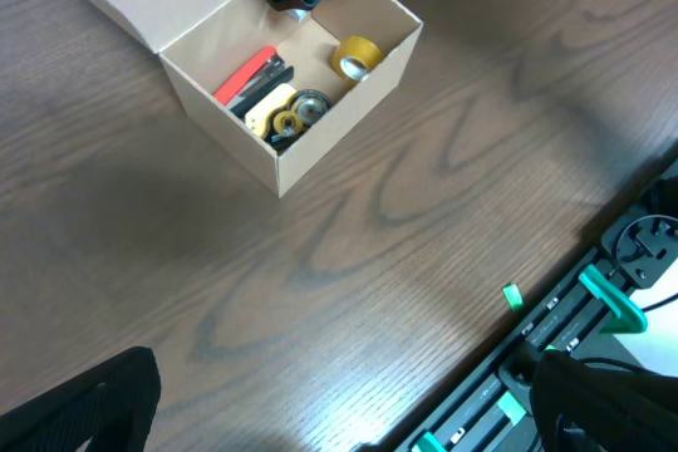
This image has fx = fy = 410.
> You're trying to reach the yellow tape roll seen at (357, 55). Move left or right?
right
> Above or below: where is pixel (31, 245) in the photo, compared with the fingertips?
above
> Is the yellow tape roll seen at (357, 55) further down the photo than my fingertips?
no
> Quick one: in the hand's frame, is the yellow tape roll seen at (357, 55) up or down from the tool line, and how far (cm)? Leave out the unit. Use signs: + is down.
-4.6
